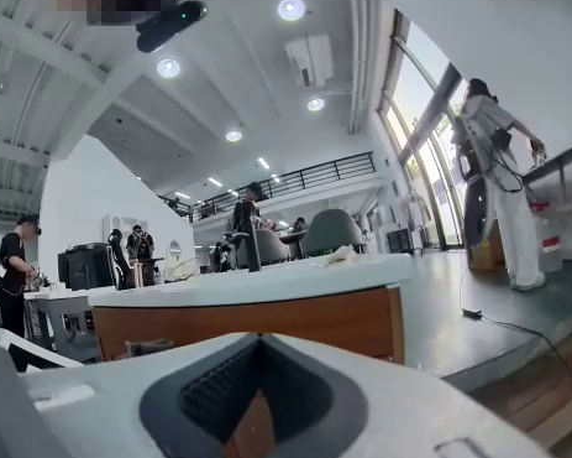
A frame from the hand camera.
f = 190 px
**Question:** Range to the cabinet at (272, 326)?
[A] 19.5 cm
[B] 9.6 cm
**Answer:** A

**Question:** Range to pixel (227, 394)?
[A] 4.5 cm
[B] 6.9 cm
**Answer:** B

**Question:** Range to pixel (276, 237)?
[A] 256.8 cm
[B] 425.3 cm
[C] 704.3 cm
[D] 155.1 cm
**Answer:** D

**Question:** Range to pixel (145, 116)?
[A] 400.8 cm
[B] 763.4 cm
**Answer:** A

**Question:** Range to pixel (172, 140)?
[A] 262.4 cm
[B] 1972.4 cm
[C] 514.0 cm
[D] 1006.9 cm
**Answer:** C

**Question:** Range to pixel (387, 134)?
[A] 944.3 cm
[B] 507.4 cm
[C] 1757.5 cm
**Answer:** B

